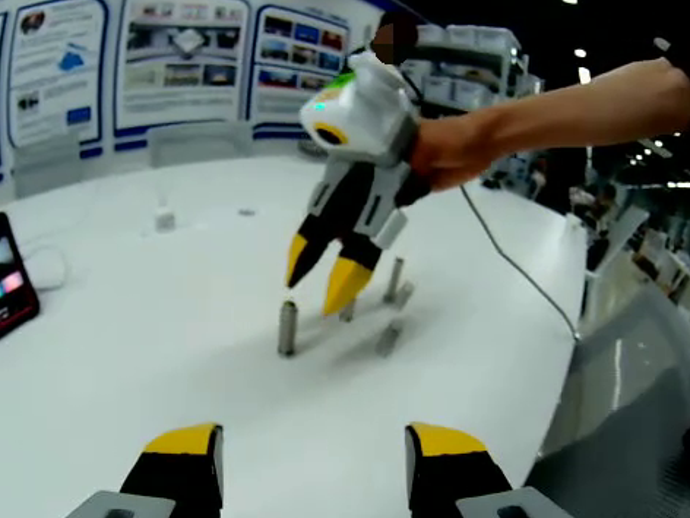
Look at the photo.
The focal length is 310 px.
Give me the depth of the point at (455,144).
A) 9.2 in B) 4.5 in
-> A
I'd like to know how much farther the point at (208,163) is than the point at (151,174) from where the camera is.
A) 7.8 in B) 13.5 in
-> A
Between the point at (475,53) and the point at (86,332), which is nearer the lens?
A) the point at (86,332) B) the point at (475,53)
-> A
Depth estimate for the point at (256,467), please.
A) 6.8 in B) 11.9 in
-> A
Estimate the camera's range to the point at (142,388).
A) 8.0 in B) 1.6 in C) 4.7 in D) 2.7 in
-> A
